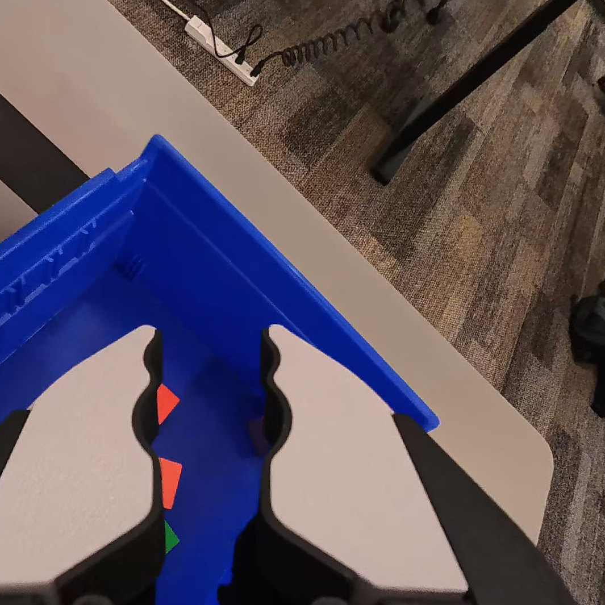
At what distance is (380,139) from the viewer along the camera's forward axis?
1876 millimetres

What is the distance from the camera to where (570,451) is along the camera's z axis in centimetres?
184.5

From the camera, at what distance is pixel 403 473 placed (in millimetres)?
82

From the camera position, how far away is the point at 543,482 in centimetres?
47.0

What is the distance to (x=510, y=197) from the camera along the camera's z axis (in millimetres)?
2273

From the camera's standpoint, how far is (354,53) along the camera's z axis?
1.984 meters

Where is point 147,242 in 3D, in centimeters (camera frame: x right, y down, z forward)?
(-9.6, -3.5, 27.0)

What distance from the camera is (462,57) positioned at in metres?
2.484

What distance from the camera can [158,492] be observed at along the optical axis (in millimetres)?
69

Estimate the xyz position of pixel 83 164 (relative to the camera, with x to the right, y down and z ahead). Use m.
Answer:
(-0.155, -0.095, 0.310)

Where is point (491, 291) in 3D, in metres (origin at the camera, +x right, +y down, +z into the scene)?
(0.677, -0.014, 1.931)

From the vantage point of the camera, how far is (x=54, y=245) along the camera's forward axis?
19.6 cm
